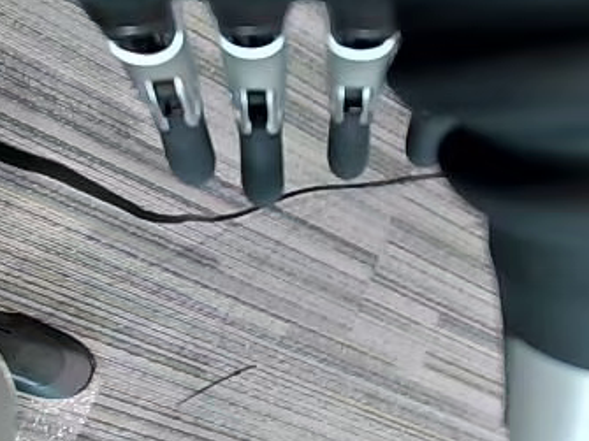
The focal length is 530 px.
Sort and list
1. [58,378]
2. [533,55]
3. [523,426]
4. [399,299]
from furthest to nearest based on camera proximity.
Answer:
[399,299] > [58,378] > [523,426] > [533,55]

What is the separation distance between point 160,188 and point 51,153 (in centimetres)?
10.7

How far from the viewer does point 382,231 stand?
2.253ft

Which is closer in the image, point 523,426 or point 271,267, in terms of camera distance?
point 523,426

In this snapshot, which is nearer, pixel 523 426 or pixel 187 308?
pixel 523 426

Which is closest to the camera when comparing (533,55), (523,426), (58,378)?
(533,55)

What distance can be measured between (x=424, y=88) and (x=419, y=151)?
2.95 inches

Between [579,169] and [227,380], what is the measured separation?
586 millimetres

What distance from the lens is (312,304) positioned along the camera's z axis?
644mm

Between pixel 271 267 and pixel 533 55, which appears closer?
pixel 533 55

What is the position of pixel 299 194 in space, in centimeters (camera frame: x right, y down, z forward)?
(0.8, -3.2, 65.5)

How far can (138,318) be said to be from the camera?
0.579m

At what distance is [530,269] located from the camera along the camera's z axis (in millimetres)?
65

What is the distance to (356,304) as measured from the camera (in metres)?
0.662

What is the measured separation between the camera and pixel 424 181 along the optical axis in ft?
2.340

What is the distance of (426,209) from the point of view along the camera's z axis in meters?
0.709

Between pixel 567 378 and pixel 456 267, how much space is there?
67.3cm

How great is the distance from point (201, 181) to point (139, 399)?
18.28 inches

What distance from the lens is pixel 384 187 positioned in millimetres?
694

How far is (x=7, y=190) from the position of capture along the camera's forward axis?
54.8 cm

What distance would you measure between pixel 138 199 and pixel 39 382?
20.5 centimetres

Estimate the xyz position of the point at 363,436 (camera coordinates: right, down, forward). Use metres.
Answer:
(0.086, 0.268, 0.641)

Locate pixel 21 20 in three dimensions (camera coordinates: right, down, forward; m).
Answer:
(-0.264, -0.193, 0.564)
